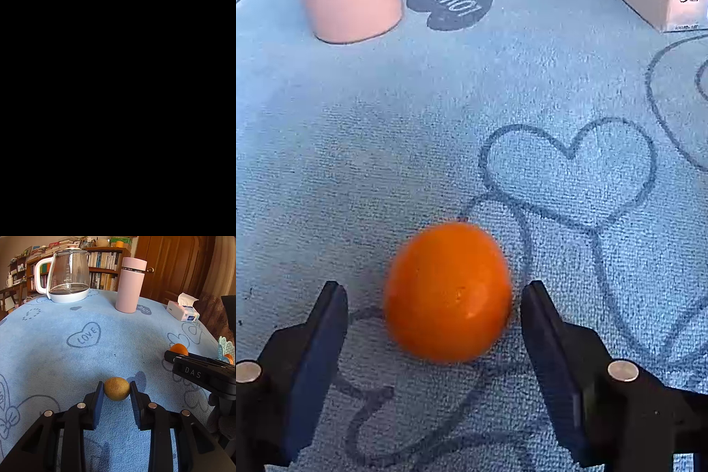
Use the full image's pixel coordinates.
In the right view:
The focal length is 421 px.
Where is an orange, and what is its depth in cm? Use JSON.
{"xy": [447, 290], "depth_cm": 10.7}
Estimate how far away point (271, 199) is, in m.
0.170
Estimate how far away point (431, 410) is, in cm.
11.2
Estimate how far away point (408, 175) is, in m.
0.171
